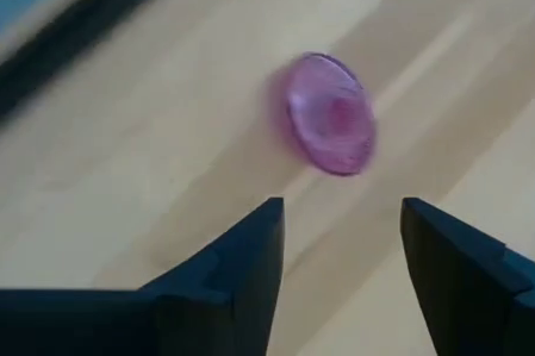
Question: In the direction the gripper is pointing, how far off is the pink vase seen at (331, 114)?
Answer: I'd say 8.3 centimetres.

